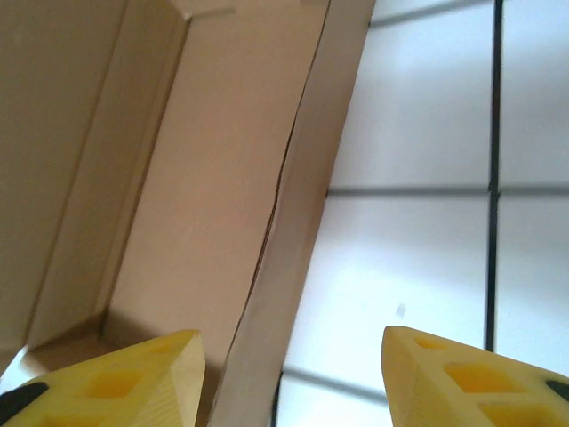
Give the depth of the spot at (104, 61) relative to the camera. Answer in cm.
Approx. 23.3 cm
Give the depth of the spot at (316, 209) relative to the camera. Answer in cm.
Approx. 19.1 cm
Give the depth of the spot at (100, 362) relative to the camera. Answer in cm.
Approx. 7.2 cm
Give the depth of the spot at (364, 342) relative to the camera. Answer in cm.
Approx. 17.3 cm
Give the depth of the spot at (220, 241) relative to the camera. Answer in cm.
Approx. 22.9 cm
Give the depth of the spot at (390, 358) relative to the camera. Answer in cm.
Approx. 8.6 cm
